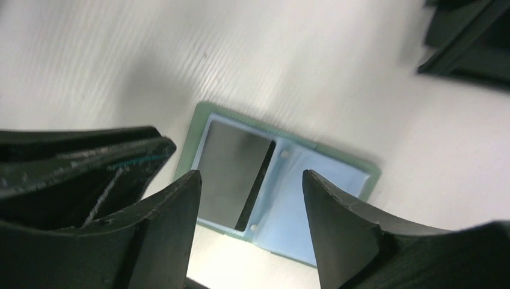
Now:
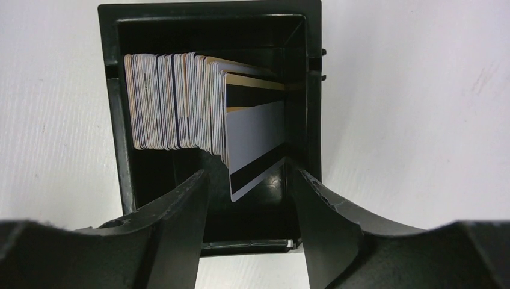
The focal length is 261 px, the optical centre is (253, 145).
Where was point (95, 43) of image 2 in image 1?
out of view
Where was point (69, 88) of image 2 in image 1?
out of view
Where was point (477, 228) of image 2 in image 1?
on the gripper
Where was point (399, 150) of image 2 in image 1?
out of view
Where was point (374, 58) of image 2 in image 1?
out of view
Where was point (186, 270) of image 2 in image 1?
on the gripper
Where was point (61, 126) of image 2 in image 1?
out of view
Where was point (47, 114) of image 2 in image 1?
out of view
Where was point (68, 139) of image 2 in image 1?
out of view
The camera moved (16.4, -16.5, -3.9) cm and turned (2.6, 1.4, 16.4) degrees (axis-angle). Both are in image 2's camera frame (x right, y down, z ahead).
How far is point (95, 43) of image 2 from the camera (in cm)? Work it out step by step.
Match in image 1: out of view, so can't triangulate
Depth by eye ≈ 21.1 cm
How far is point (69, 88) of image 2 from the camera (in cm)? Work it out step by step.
Match in image 1: out of view, so can't triangulate
Depth by eye ≈ 21.6 cm
